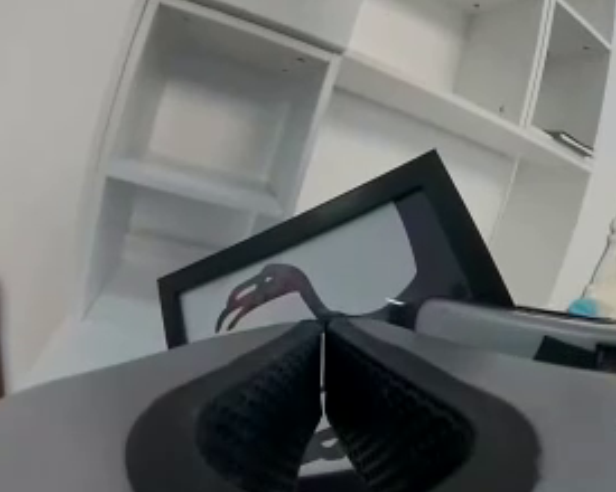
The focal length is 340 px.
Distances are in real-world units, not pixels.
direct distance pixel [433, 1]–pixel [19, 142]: 101.5 cm
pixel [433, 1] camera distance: 64.9 cm
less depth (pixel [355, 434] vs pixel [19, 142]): pixel [355, 434]
